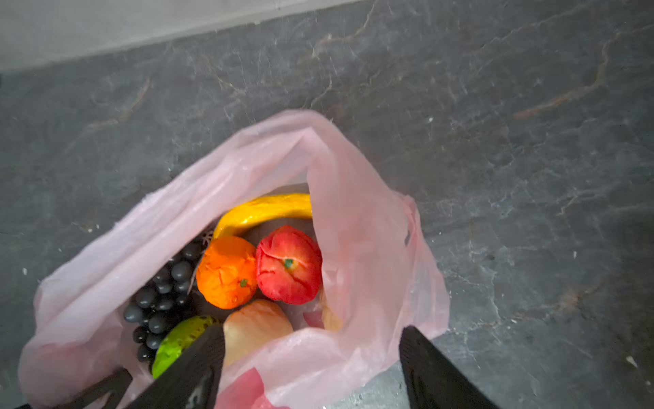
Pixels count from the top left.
Can you tell me which is farther away, the red apple near <288, 265> or the spot at pixel <308, 305>?
The spot at pixel <308, 305> is more distant.
So how far away from us is the yellow banana near <261, 212> in this picture?
Roughly 24.4 centimetres.
In the actual world, the red apple near <288, 265> is how far from the yellow banana near <261, 212>?
Approximately 6.9 centimetres.
I'd like the distance from the camera to the spot at pixel <190, 44>.
34.1 centimetres.
What is the direct line distance between the spot at pixel <235, 252> and the spot at pixel <575, 98>?
Around 36.4 centimetres.
What's the range from the camera to the spot at pixel <527, 230>?
Estimated at 22.0 centimetres.
Guess how far the spot at pixel <575, 98> is from the lens.
It's 22.8 centimetres away.
What's the z-distance of the spot at pixel <258, 86> from the camera?
The spot at pixel <258, 86> sits about 30.6 centimetres away.
